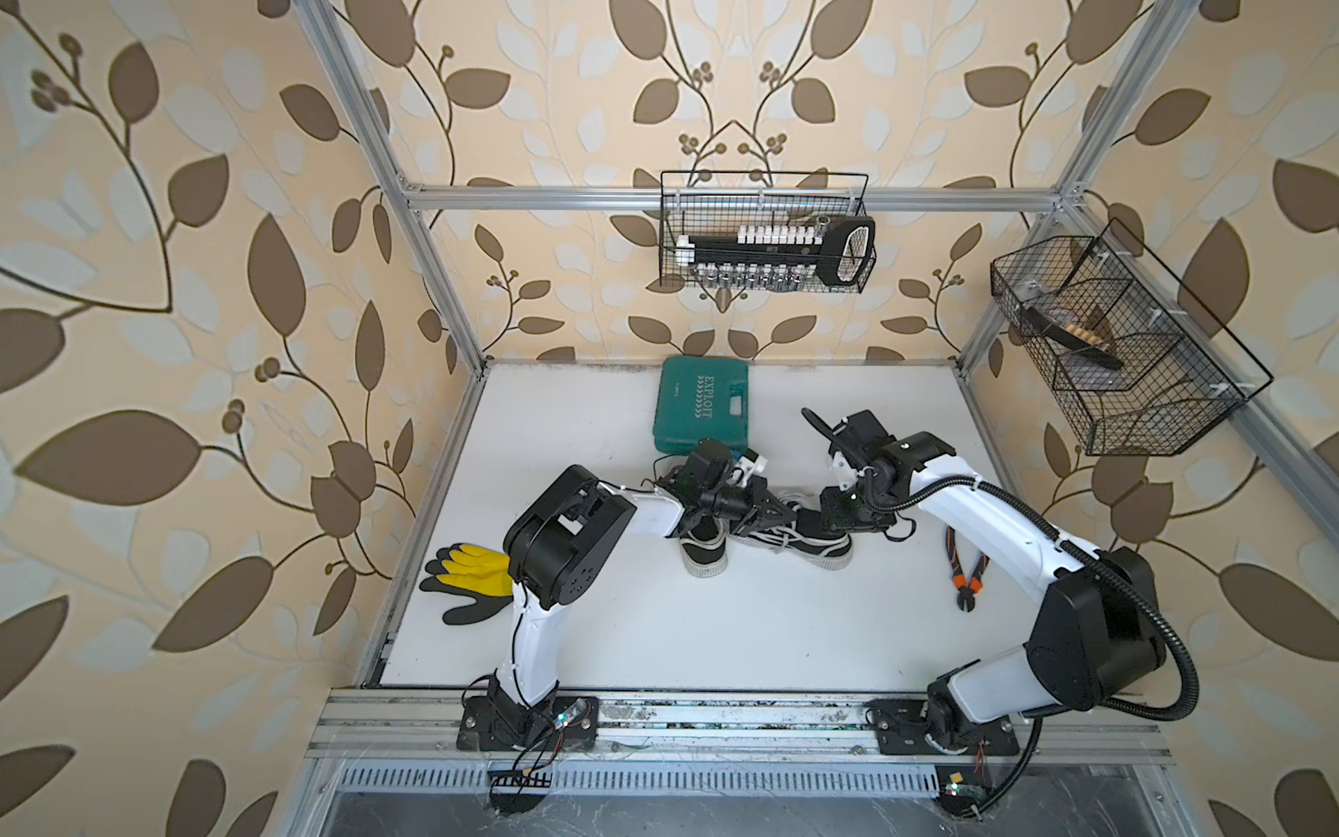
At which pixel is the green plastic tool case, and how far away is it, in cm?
(701, 399), 109.2 cm
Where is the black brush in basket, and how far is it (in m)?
(1065, 326), 0.766 m
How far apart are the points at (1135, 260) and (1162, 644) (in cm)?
62.5
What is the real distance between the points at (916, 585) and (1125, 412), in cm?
43.3
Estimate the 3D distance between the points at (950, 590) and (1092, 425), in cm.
38.4
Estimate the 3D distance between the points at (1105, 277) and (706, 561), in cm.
78.2
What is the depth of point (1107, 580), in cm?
42.7
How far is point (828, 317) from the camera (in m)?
1.169
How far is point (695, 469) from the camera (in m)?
0.780
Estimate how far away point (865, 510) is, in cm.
71.9
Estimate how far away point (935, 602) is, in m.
0.872
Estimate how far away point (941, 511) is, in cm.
56.7
